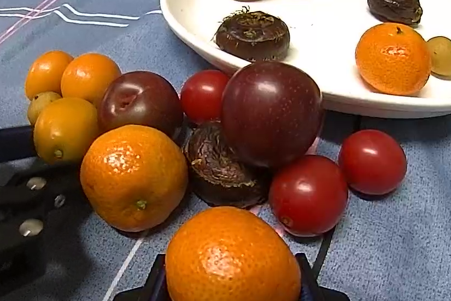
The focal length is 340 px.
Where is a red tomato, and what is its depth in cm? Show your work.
Pixel: (309, 192)
Opposite edges: (275, 216), (343, 177)
Size in pixels = √((343 − 275)² + (216 − 177)²) = 78 px
Real size ≈ 2.9 cm
Distance = focal length × real size ÷ size in pixels = 340 × 2.9 ÷ 78 = 12.6 cm
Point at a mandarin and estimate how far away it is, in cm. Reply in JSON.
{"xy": [233, 278], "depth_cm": 8.5}
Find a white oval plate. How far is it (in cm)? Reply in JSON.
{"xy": [327, 19], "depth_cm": 22.3}
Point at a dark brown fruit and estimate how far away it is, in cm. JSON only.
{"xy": [394, 1], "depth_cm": 20.3}
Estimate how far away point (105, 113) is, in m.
0.14
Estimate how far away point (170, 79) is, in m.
0.20
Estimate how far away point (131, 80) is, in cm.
14.4
